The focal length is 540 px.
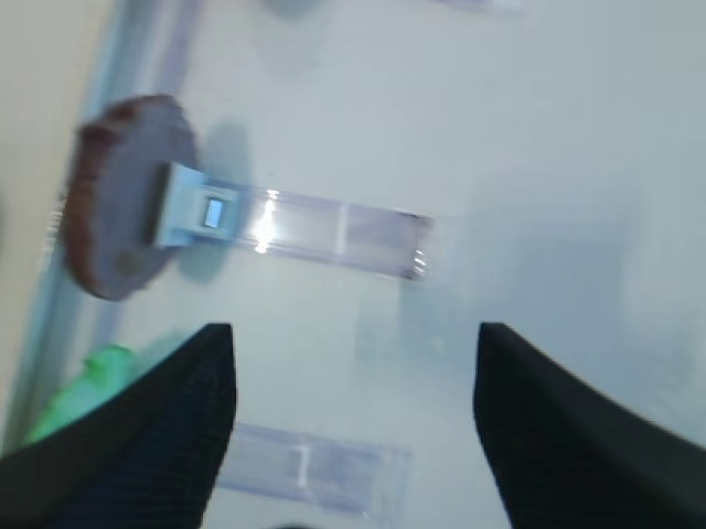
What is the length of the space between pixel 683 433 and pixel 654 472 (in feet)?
0.823

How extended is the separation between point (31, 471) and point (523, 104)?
0.859 ft

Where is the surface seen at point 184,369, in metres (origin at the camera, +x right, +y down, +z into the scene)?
(-0.030, 0.021, 0.095)

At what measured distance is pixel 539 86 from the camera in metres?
0.273

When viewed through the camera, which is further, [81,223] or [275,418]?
[275,418]

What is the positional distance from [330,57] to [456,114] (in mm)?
72

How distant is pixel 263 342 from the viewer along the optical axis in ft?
0.934

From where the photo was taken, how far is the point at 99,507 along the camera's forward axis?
0.201 feet

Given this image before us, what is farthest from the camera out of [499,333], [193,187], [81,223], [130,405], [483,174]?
[483,174]

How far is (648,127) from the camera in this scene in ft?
0.879

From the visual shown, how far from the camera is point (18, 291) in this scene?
297 mm

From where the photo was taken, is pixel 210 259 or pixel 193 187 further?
pixel 210 259

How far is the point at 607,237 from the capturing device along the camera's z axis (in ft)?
0.886

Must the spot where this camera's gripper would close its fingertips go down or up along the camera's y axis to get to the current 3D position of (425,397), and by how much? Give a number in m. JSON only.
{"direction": "down", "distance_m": 0.052}

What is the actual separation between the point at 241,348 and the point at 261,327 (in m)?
0.016

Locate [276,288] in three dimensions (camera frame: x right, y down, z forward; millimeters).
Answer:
(-42, 21, 284)

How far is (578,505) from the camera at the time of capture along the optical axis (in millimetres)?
71

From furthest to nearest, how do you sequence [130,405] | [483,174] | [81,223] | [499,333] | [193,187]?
[483,174], [193,187], [81,223], [499,333], [130,405]

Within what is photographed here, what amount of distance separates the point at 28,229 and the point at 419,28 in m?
0.236

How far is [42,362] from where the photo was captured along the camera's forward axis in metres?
0.295

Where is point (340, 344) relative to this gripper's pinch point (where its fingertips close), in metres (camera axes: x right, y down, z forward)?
(-0.008, 0.026, 0.159)

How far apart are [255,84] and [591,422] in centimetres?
25.2

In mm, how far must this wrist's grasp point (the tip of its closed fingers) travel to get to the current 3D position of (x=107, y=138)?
133

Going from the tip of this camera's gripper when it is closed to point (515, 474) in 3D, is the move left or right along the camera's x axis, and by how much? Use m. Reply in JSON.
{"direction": "right", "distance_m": 0.029}

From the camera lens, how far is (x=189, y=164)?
0.260m

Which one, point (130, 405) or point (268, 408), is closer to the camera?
point (130, 405)

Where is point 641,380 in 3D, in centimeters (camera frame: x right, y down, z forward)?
(14.2, 6.6, 27.0)
